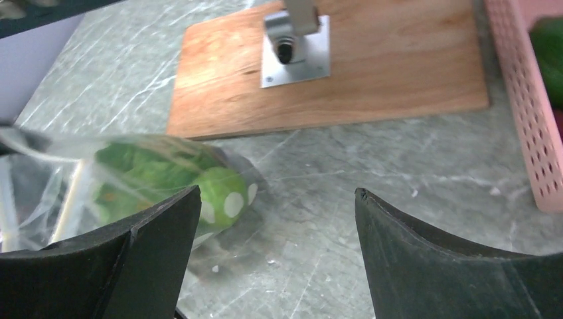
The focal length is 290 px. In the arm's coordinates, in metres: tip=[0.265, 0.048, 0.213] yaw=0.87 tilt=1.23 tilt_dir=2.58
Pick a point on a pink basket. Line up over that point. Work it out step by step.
Pink basket: at (514, 14)
Spot straight below the gripper: (346, 228)
Offset right in the image ≈ 0.172 m
Offset up in the image ≈ 0.169 m
Image right, in the arm's axes = (cos(yaw), sin(yaw)) = (cos(0.87), sin(0.87)) = (0.645, 0.764)
Image up, in the arm's axes = (-sin(yaw), cos(yaw)) = (-0.764, 0.645)
Move = offset right · image right + offset up · image up = 0.172 · (0.645, 0.764) + 0.169 · (-0.764, 0.645) = (-0.018, 0.240) m
Goal = tip + move = (0.265, 0.048) + (-0.018, 0.240) = (0.247, 0.288) m
Distance to move = √((-0.018)² + 0.240²) = 0.241 m
Lined up to begin with (within 0.02 m)? 0.241 ≥ 0.02, so no
